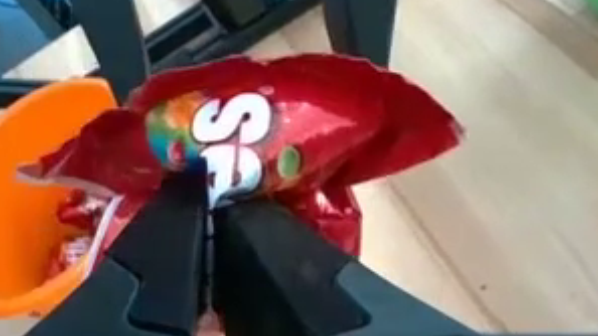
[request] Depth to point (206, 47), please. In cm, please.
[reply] Point (206, 47) sits about 59 cm away.
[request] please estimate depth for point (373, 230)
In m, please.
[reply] About 0.45 m from the camera.
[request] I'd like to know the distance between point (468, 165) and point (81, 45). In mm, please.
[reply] 433 mm
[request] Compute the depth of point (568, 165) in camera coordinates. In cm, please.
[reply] The camera is 43 cm from point (568, 165).
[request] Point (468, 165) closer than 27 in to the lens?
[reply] yes
